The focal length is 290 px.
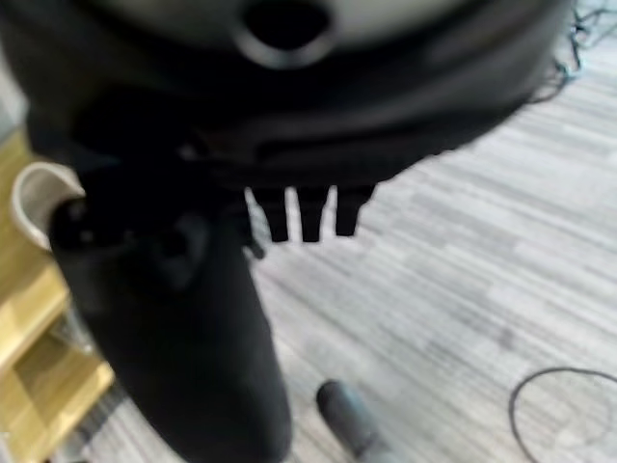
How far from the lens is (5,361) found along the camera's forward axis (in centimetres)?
33.7

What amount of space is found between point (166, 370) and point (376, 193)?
663mm

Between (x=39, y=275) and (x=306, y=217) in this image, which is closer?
(x=306, y=217)

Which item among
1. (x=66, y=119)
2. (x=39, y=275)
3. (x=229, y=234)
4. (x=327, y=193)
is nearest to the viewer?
(x=66, y=119)

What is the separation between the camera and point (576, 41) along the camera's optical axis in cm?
71.2

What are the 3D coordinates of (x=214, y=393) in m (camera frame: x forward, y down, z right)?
(0.080, 0.042, -0.026)

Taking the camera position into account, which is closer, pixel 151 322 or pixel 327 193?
pixel 151 322

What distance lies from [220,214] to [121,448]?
69.7 centimetres

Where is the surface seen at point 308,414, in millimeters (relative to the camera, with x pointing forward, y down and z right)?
(496, 297, 2)

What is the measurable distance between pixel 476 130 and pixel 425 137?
13mm

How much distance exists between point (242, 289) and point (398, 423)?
498 millimetres

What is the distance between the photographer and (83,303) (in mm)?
64

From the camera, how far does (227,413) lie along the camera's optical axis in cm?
8.5

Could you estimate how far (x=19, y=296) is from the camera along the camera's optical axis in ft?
1.190

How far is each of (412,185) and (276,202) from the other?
2.114ft

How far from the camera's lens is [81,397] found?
465 millimetres

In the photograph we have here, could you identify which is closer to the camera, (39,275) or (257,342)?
(257,342)

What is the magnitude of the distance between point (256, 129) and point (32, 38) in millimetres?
34

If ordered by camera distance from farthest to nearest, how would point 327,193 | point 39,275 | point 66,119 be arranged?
point 39,275 > point 327,193 > point 66,119

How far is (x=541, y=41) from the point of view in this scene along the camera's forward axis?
0.053 m

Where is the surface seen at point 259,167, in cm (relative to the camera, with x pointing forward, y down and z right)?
(6.2, -1.6, -1.0)

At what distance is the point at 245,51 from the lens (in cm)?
4.7

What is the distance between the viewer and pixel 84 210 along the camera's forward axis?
2.54 inches
